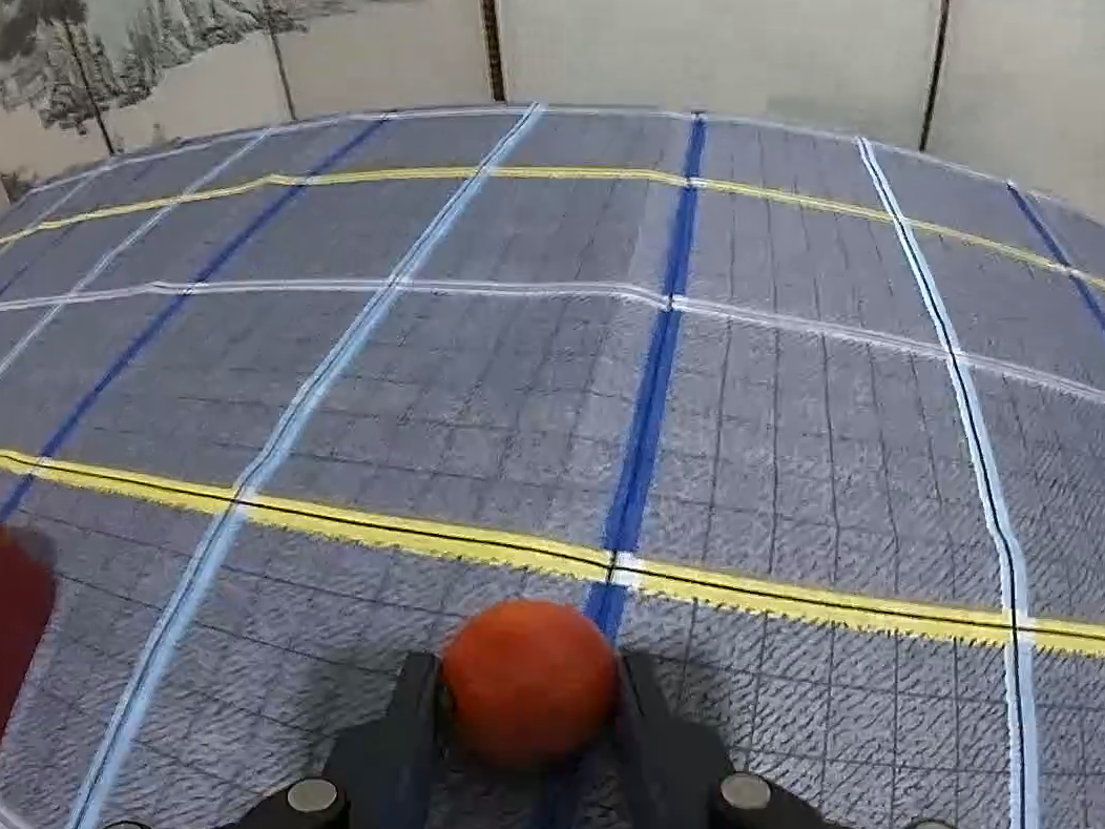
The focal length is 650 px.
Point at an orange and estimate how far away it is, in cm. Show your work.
Location: (528, 671)
Opposite edges: (451, 698), (615, 663)
Size in the image = sqrt((615 - 451)^2 + (698 - 663)^2) = 168 px
Real size ≈ 2.9 cm
Depth = focal length * real size / size in the image = 650 * 2.9 / 168 = 11.2 cm
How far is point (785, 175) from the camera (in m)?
0.282
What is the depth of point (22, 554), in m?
0.139
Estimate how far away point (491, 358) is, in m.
0.199
